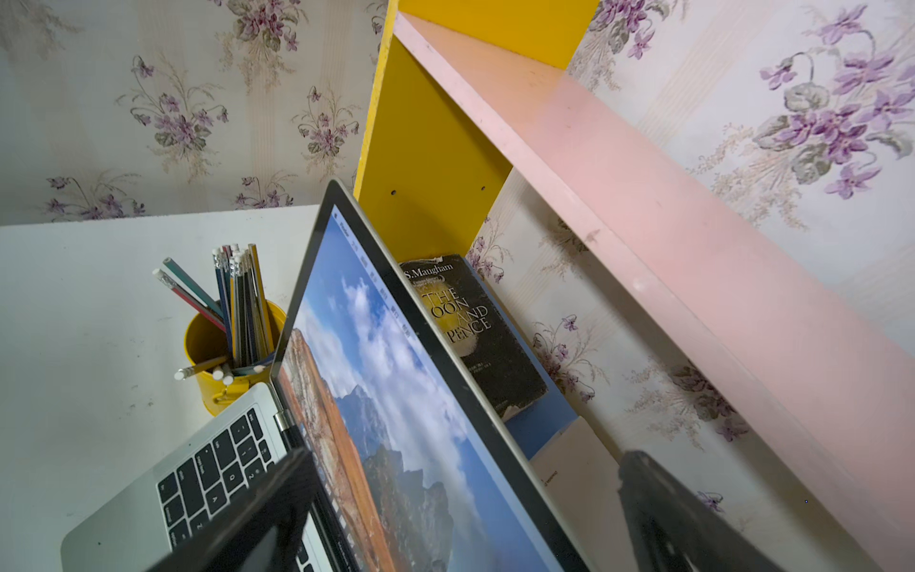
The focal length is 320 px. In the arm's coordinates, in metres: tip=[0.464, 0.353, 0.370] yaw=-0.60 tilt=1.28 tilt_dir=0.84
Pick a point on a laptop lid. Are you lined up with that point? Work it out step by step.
Laptop lid: pixel (440, 501)
Spot straight below the gripper: (355, 558)
Gap right in the image ≈ 0.019 m
Gap up in the image ≈ 0.008 m
Image right, in the arm's axes = (cos(yaw), sin(yaw)) = (cos(-0.60), sin(-0.60)) = (0.825, -0.565)
Image up, in the arm's axes = (-sin(yaw), cos(yaw)) = (0.565, 0.825)
Move = gap right · image right + gap up · image up = 0.019 · (0.825, -0.565) + 0.008 · (0.565, 0.825) = (0.020, -0.004) m
New position = tip + move = (0.464, 0.353) + (0.020, -0.004) = (0.484, 0.349) m
Distance to move = √(0.020² + (-0.004)²) = 0.02040 m
Lined up (within 0.02 m)? 0.02040 ≥ 0.02, so no
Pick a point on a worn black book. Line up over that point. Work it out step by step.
Worn black book: pixel (474, 328)
Spot straight below the gripper: (355, 558)
Gap right in the image ≈ 0.100 m
Gap up in the image ≈ 0.219 m
Image right, in the arm's axes = (cos(yaw), sin(yaw)) = (cos(-0.60), sin(-0.60)) = (0.825, -0.565)
Image up, in the arm's axes = (-sin(yaw), cos(yaw)) = (0.565, 0.825)
Move = gap right · image right + gap up · image up = 0.100 · (0.825, -0.565) + 0.219 · (0.565, 0.825) = (0.206, 0.124) m
New position = tip + move = (0.464, 0.353) + (0.206, 0.124) = (0.670, 0.477) m
Distance to move = √(0.206² + 0.124²) = 0.240 m
Lined up before the move (within 0.02 m)? 0.240 ≥ 0.02, so no
